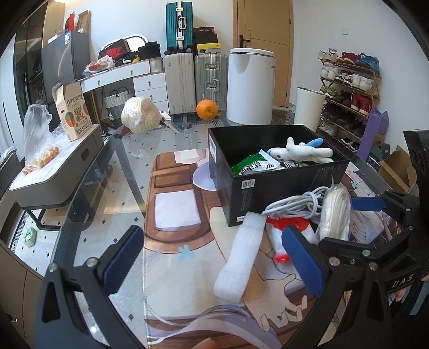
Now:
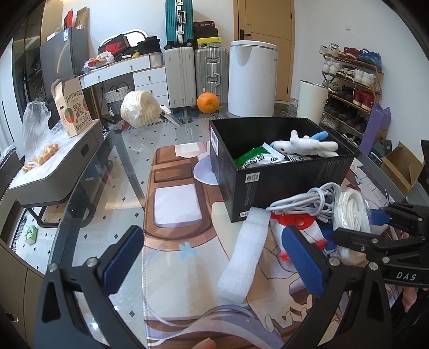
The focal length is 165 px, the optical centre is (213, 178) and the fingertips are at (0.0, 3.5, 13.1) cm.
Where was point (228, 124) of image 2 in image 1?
[225, 132]
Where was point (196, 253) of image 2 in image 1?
[195, 256]
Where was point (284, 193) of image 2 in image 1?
[279, 198]
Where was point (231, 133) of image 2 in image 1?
[228, 141]
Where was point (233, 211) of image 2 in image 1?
[231, 216]
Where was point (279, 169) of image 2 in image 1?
[275, 175]
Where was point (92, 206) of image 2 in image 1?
[91, 209]
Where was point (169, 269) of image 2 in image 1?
[168, 271]
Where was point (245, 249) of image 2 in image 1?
[241, 252]
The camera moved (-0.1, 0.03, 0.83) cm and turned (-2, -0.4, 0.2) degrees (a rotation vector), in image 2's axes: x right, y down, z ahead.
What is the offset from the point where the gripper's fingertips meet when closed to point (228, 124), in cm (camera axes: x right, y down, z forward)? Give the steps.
Match in image 1: (225, 132)
Lens distortion: small
Without the rotation = (225, 132) rotated by (2, 0.4, -0.2) degrees = (226, 126)
Parallax in x = 226 − 228 = -2 px, too small to triangulate
Depth by eye ≈ 22.8 cm
Right of the camera ≈ 2.2 cm
Down from the camera ≈ -7.7 cm
Offset = (right, down, depth) − fingertips = (2.2, -7.7, 22.8) − (0.0, 3.5, 13.1) = (2.2, -11.2, 9.7) cm
Would the fingertips close on that exact spot? no
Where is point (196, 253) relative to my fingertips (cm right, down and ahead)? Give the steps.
Match in image 1: (195, 256)
Lens distortion: small
Without the rotation = (195, 256) rotated by (2, 0.4, -0.2) degrees = (197, 249)
Parallax in y = 249 − 253 = -4 px, too small to triangulate
Depth by eye ≈ 15.4 cm
Right of the camera ≈ -1.7 cm
Down from the camera ≈ 7.6 cm
Offset = (right, down, depth) − fingertips = (-1.7, 7.6, 15.4) − (0.0, 3.5, 13.1) = (-1.7, 4.1, 2.3) cm
Would the fingertips close on that exact spot? no
